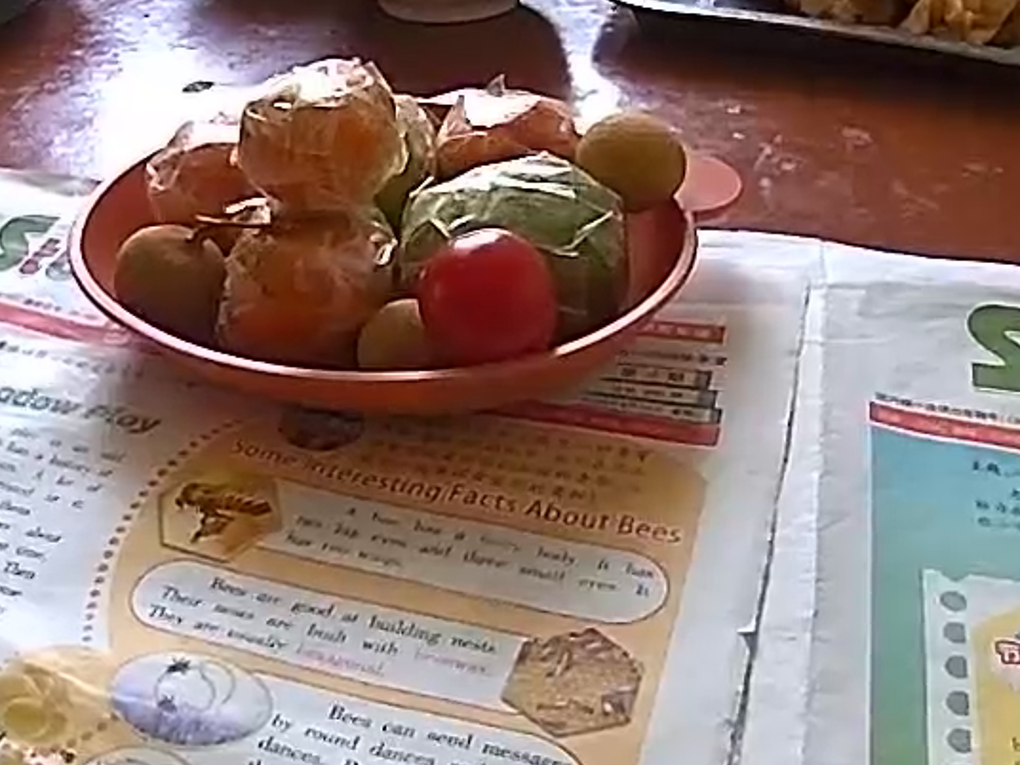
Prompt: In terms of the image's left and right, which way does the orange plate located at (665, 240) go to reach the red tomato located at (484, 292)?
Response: left

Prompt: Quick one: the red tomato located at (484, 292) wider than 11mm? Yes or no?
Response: yes

